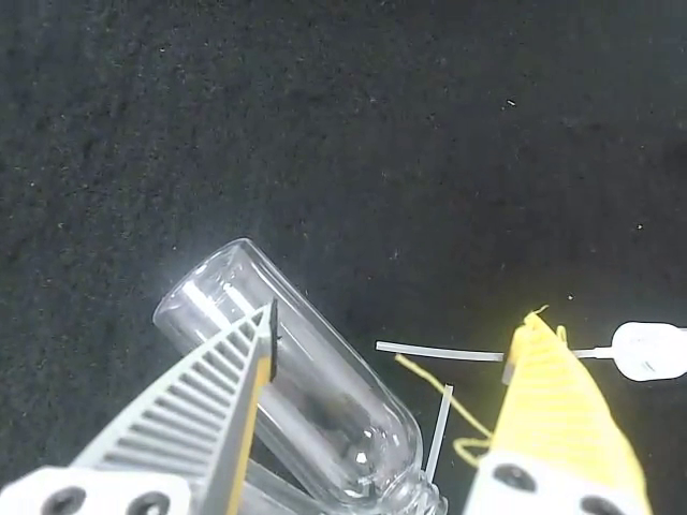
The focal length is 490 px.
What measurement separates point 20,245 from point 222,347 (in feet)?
0.40

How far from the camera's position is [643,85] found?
0.25m

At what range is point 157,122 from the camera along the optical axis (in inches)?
8.21

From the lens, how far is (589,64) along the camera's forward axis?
0.25m

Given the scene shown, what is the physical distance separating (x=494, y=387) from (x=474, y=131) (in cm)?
11.5

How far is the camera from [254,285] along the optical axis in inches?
6.48

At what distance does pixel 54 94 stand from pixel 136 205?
0.06 m

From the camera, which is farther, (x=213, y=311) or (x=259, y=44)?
(x=259, y=44)

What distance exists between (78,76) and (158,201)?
2.64 inches

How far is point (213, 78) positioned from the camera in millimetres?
218

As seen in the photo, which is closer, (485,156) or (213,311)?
(213,311)

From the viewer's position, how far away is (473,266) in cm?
20.8

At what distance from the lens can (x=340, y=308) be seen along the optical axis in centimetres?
19.6

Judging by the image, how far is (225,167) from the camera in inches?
8.14

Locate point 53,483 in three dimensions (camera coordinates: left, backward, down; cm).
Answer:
(4.1, -7.2, 3.4)

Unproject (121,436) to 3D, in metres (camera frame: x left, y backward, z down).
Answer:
(0.037, -0.085, 0.032)

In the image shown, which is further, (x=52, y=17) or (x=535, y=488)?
(x=52, y=17)
